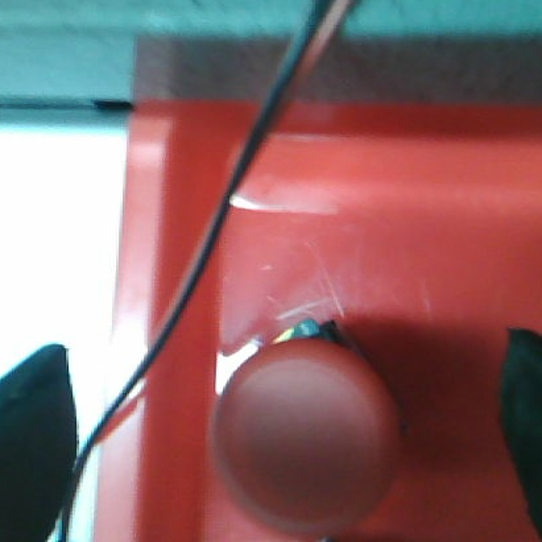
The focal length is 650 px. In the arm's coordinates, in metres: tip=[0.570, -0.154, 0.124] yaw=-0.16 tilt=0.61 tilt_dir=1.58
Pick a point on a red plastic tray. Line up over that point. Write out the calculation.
Red plastic tray: at (435, 228)
Spot straight below the gripper: (305, 387)
Gap right in the image ~ 0.034 m
Gap up in the image ~ 0.045 m
Image right, in the arm's axes = (cos(yaw), sin(yaw)) = (cos(-0.16), sin(-0.16)) = (0.987, -0.159)
Image up, in the arm's axes = (-sin(yaw), cos(yaw)) = (0.159, 0.987)
Move = gap right * image right + gap up * image up = 0.034 * (0.987, -0.159) + 0.045 * (0.159, 0.987) = (0.041, 0.039) m
Goal = tip + move = (0.570, -0.154) + (0.041, 0.039) = (0.611, -0.115) m
Distance to move = sqrt(0.041**2 + 0.039**2) = 0.057 m
Lined up before moving (within 0.02 m)? 0.057 >= 0.02, so no
